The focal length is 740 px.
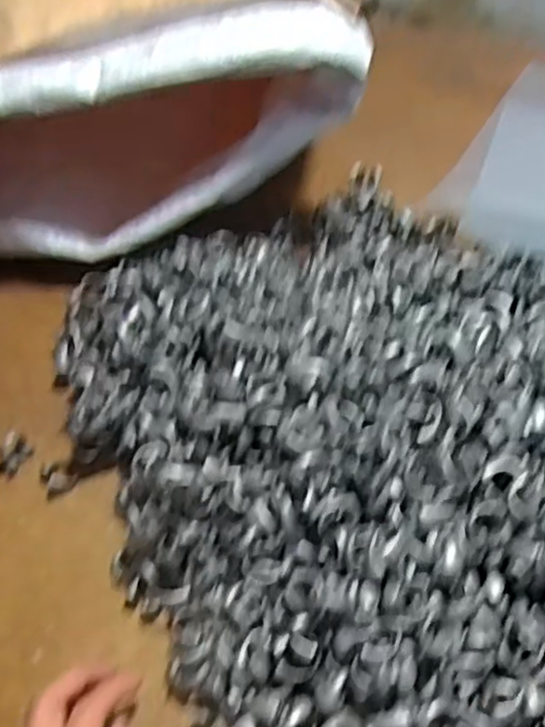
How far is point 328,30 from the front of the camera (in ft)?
1.649

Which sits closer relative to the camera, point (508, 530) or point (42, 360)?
point (508, 530)

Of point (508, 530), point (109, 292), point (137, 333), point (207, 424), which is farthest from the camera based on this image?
point (109, 292)

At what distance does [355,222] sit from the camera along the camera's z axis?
1.924 ft

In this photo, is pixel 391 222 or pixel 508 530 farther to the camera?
pixel 391 222

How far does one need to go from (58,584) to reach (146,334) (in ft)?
0.549

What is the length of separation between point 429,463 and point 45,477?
0.795ft

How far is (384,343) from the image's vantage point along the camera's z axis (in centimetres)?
43.2

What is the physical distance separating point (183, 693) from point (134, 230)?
0.328m

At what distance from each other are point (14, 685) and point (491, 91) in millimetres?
620

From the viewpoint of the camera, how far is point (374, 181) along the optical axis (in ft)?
2.076

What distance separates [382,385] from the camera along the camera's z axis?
0.412 m

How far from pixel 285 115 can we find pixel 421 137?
169 mm

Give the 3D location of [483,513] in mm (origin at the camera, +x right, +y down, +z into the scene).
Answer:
(110, 78, 378)

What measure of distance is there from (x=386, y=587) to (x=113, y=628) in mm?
165

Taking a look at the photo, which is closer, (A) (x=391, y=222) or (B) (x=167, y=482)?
(B) (x=167, y=482)

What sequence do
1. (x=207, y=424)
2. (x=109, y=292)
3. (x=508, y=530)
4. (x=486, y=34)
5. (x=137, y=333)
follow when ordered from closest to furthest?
1. (x=508, y=530)
2. (x=207, y=424)
3. (x=137, y=333)
4. (x=109, y=292)
5. (x=486, y=34)

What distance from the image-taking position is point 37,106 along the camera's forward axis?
1.591 ft

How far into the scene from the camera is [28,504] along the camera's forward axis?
46.4 cm

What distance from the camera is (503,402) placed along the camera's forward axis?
1.340 feet

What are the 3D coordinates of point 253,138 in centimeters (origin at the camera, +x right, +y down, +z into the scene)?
(-1.3, -15.8, 55.2)

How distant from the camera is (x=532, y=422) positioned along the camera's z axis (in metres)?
0.399

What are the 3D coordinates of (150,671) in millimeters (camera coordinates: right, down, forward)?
(-69, 174, 397)
